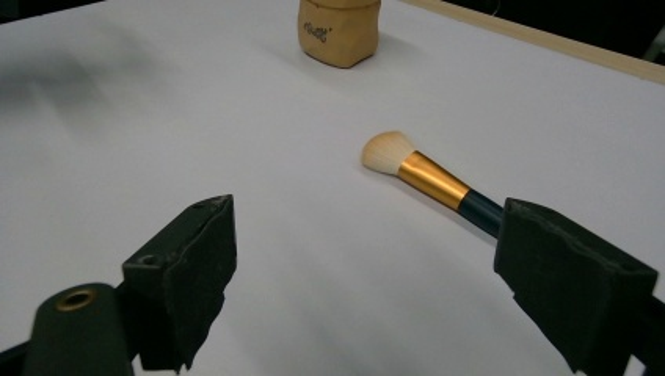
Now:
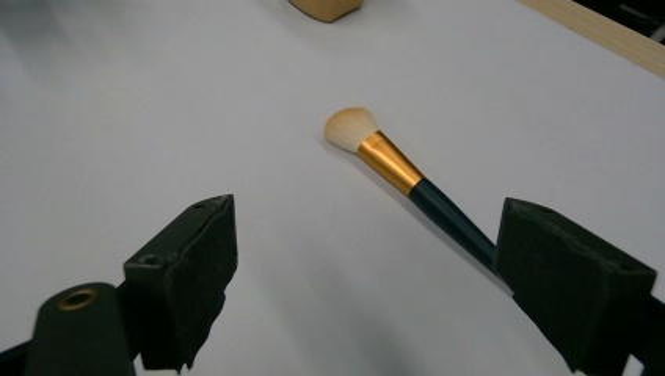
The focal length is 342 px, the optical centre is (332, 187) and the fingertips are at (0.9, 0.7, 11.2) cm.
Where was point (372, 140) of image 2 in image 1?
[411, 160]
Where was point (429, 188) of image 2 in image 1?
[480, 199]
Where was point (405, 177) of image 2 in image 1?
[452, 191]
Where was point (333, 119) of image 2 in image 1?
[370, 144]
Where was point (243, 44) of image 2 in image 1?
[269, 91]
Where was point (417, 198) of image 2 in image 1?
[469, 210]
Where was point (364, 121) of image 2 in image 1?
[401, 142]
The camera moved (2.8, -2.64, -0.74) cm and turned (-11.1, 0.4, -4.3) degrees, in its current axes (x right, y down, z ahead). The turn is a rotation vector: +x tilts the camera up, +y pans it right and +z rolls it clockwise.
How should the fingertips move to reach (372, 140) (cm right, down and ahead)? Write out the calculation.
Same point in image 1: (411, 160)
Lens distortion: small
Without the rotation = (411, 160) rotated by (11.1, -0.4, 4.3) degrees = (415, 98)
Parallax in x = 415 − 372 = 43 px
Pixels from centre = 415 − 332 = 83 px
Depth = (focal length × move right − pixels from centre × move ahead) / parallax = (342 × 2.8 − 83 × (-0.74)) / 43 = (957.6 − (-61.42)) / 43 = 1019.02 / 43 = 23.7 cm
Right of the camera = (x − centre x) × depth / focal length = (372 − 332) × 23.7 / 342 = 2.8 cm
Down from the camera = (y − centre y) × depth / focal length = (140 − 187) × 23.7 / 342 = -3.3 cm
Offset = (right, down, depth) − fingertips = (2.8, -3.3, 23.7) − (0.9, 0.7, 11.2) = (1.9, -4.0, 12.5) cm
Between the fingers? no
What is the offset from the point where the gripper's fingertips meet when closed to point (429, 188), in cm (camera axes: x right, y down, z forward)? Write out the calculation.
Same point in image 1: (480, 199)
Lens distortion: small
Without the rotation = (480, 199) rotated by (11.1, -0.4, 4.3) degrees = (480, 144)
Parallax in x = 480 − 429 = 51 px
Pixels from centre = 480 − 332 = 148 px
Depth = (focal length × move right − pixels from centre × move ahead) / parallax = (342 × 2.8 − 148 × (-0.74)) / 51 = (957.6 − (-109.52)) / 51 = 1067.12 / 51 = 20.9 cm
Right of the camera = (x − centre x) × depth / focal length = (429 − 332) × 20.9 / 342 = 5.9 cm
Down from the camera = (y − centre y) × depth / focal length = (188 − 187) × 20.9 / 342 = 0.1 cm
Offset = (right, down, depth) − fingertips = (5.9, 0.1, 20.9) − (0.9, 0.7, 11.2) = (5.0, -0.6, 9.7) cm
Between the fingers? no
